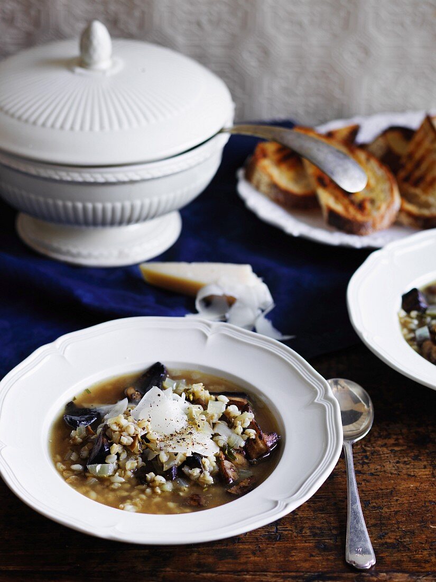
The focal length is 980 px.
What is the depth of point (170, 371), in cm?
77.2
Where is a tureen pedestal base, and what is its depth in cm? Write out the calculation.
Location: (100, 240)
Edges: (23, 240), (176, 239)
Apparent span = √((176 - 23)² + (240 - 239)²) = 153 px
Real span ≈ 14.7 cm
Depth = focal length · real span / apparent span = 980 · 14.7 / 153 = 94.2 cm
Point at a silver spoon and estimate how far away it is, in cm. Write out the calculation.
Location: (352, 434)
Edges: (350, 381), (359, 568)
Apparent span = √((359 - 350)² + (568 - 381)²) = 187 px
Real span ≈ 14.3 cm
Depth = focal length · real span / apparent span = 980 · 14.3 / 187 = 74.9 cm
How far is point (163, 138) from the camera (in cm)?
86.1
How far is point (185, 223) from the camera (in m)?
1.021
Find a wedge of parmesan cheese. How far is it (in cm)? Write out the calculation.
Location: (195, 275)
Edges: (143, 275), (259, 279)
Apparent span = √((259 - 143)² + (279 - 275)²) = 116 px
Real span ≈ 10.7 cm
Depth = focal length · real span / apparent span = 980 · 10.7 / 116 = 90.4 cm
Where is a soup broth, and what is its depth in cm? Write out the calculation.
Location: (185, 472)
Edges: (53, 458), (278, 446)
Apparent span = √((278 - 53)² + (458 - 446)²) = 225 px
Real span ≈ 15.9 cm
Depth = focal length · real span / apparent span = 980 · 15.9 / 225 = 69.3 cm
